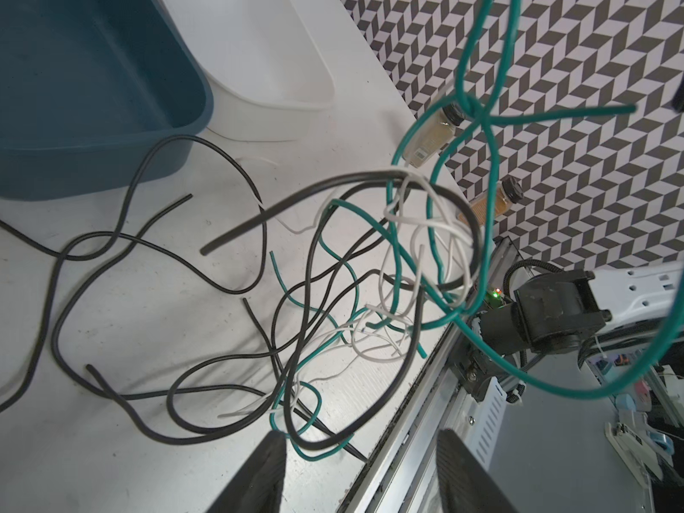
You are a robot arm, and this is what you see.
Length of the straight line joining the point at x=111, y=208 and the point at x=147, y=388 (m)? 0.136 metres
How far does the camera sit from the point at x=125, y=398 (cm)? 18.8 centimetres
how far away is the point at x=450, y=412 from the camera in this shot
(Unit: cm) 32.8 centimetres
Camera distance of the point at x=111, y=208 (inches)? 9.4 inches
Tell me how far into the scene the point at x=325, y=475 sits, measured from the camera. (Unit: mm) 232 millimetres
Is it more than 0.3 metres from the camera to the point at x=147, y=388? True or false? false
